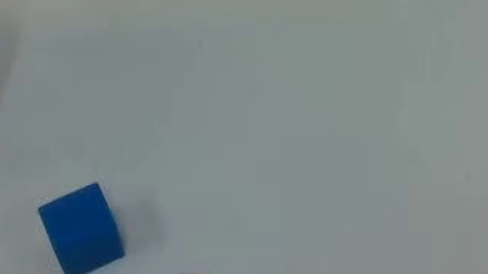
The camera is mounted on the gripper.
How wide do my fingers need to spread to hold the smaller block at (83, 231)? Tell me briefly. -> The smaller block at (83, 231): about 3.0 centimetres.
